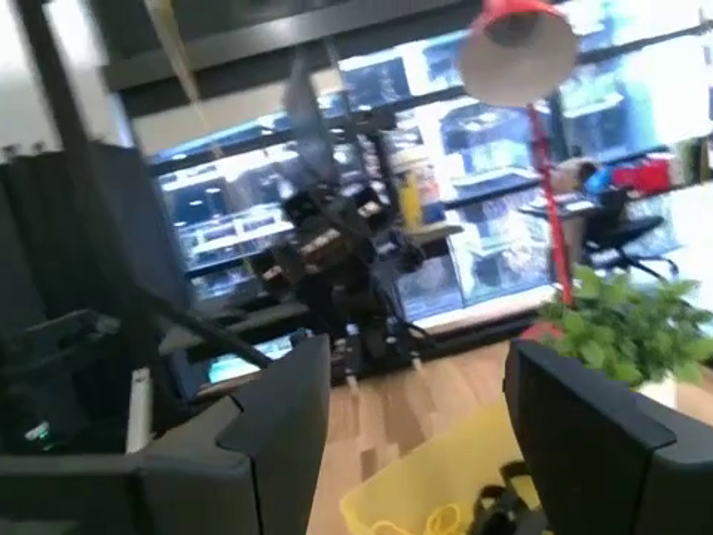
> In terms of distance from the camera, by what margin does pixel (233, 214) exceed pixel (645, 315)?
263 cm.
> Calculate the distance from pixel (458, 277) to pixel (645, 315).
294 cm.
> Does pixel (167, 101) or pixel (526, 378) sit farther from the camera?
Pixel (167, 101).
